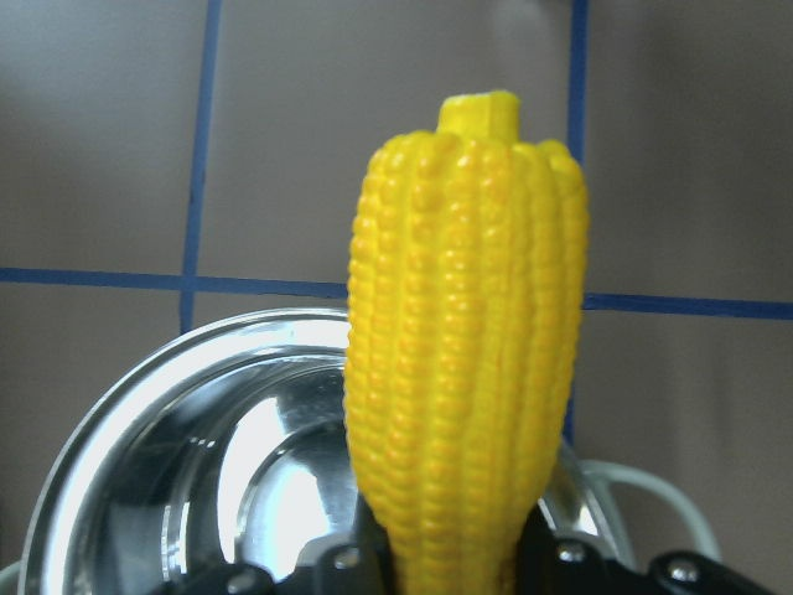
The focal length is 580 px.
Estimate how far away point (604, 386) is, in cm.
34.0
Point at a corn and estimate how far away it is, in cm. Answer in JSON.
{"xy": [468, 244], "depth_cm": 11.1}
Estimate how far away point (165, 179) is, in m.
0.389
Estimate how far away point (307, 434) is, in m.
0.307
